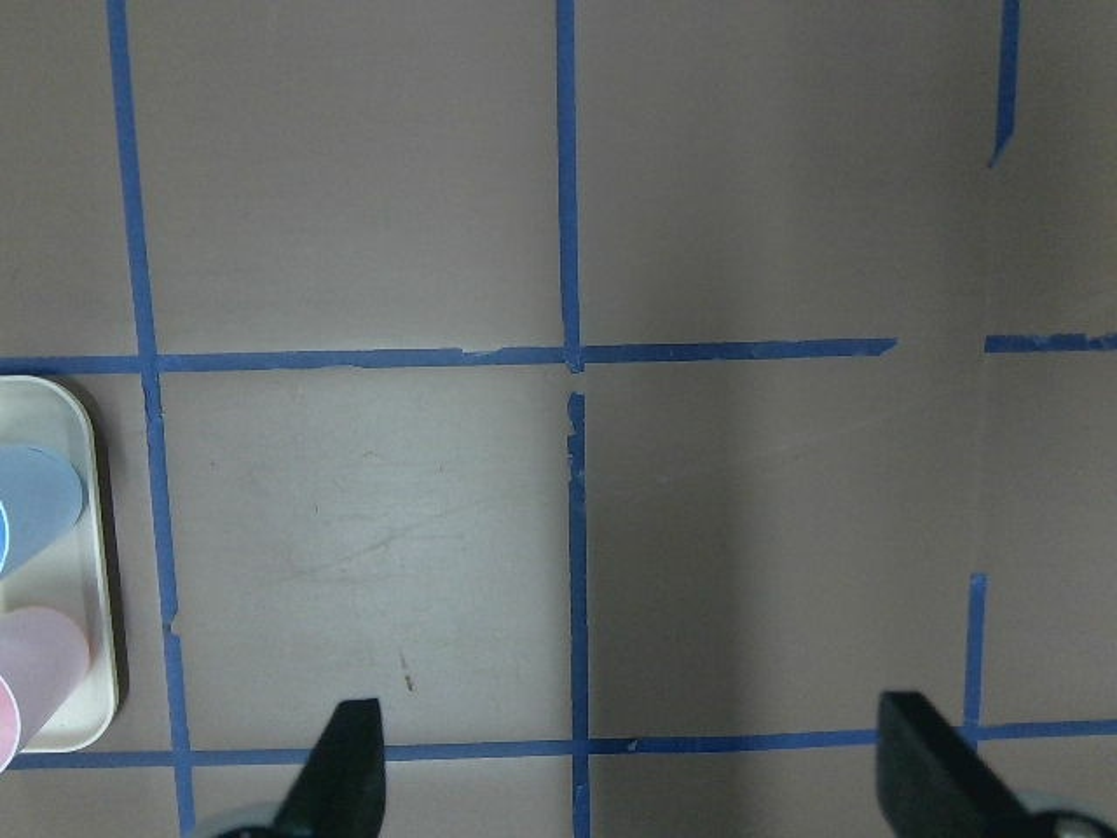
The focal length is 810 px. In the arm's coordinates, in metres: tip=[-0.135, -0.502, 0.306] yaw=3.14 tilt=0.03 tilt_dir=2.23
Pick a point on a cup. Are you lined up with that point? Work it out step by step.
Cup: at (44, 646)
Spot straight below the gripper: (573, 451)
Gap right in the picture ≈ -0.291 m
Gap up in the picture ≈ -0.096 m
Picture right, in the arm's axes = (cos(yaw), sin(yaw)) = (cos(3.14), sin(3.14)) = (-1.000, 0.002)
Picture up, in the arm's axes = (-sin(yaw), cos(yaw)) = (-0.002, -1.000)
Move = gap right × picture right + gap up × picture up = -0.291 × (-1.000, 0.002) + (-0.096) × (-0.002, -1.000) = (0.291, 0.095) m
Target = tip + move = (-0.135, -0.502) + (0.291, 0.095) = (0.156, -0.407) m
Length of the move = √(0.291² + 0.095²) = 0.306 m
Lined up (within 0.02 m)? 0.306 ≥ 0.02, so no
